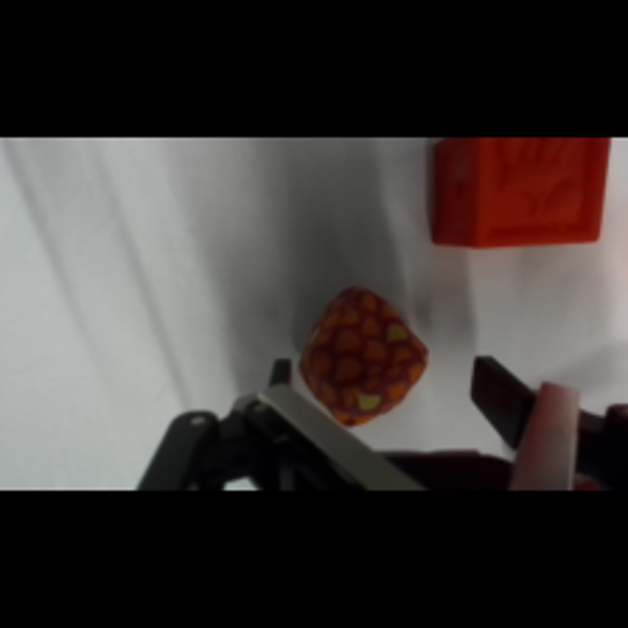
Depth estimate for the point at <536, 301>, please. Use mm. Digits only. 209
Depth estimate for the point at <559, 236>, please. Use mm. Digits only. 149
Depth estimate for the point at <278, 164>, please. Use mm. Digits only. 188
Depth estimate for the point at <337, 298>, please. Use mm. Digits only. 181
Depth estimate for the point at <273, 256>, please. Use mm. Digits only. 199
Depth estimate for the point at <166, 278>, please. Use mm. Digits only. 201
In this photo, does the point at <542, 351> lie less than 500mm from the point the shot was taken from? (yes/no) Yes
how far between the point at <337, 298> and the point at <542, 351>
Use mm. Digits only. 142
